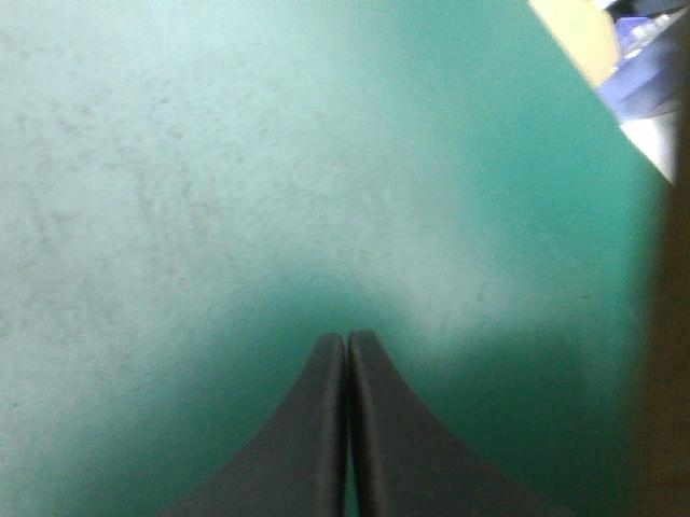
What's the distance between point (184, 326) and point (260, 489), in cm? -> 21.8
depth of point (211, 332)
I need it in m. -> 0.272
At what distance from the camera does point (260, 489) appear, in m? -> 0.064
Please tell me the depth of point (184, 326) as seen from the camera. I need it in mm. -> 270
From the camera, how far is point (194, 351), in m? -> 0.267
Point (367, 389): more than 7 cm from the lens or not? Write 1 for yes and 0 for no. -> 1
